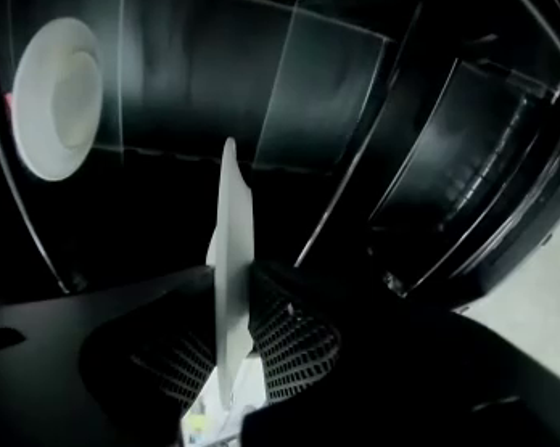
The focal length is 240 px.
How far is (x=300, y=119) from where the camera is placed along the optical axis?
14.29 inches

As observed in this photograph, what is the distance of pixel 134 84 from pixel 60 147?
169 mm

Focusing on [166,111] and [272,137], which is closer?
[166,111]

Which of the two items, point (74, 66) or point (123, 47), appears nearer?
point (74, 66)

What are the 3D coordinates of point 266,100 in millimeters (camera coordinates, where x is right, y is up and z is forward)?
(-17, 179, 325)

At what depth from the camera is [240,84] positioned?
0.298 meters

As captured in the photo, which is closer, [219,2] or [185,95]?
[219,2]

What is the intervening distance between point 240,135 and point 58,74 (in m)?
0.268

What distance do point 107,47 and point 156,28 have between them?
7.5cm

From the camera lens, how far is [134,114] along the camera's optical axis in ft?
0.944

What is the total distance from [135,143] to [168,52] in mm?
153

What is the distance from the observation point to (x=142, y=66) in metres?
0.242

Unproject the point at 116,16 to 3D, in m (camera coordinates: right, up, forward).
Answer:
(-0.200, 0.244, 0.183)

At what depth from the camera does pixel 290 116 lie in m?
0.354

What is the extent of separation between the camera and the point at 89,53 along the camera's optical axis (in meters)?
0.138

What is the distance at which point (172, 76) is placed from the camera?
0.868 ft

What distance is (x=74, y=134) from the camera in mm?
159

